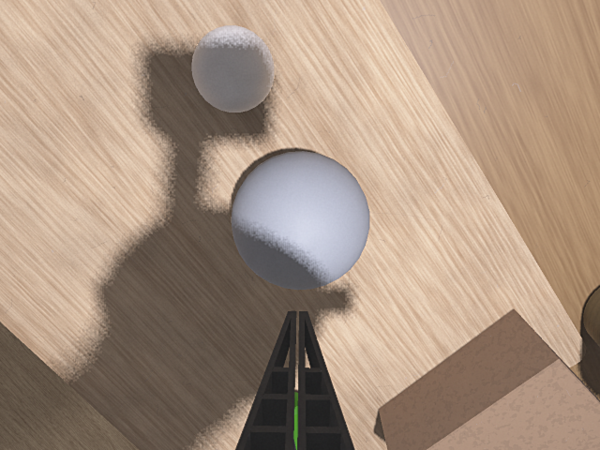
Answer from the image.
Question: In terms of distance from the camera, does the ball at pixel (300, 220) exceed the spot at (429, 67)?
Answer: Nope.

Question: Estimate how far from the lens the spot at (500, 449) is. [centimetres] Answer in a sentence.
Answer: The distance from the camera to the spot at (500, 449) is 24.3 cm.

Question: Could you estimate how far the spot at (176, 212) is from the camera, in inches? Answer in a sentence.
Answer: The spot at (176, 212) appears at a camera distance of 10.0 in.

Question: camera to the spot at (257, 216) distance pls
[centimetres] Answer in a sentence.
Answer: From where the picture was taken, the spot at (257, 216) is about 18.9 cm away.

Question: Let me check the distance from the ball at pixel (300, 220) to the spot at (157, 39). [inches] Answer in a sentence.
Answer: The real-world distance between the ball at pixel (300, 220) and the spot at (157, 39) is approximately 5.0 in.

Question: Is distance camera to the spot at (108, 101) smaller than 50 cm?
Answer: Yep.

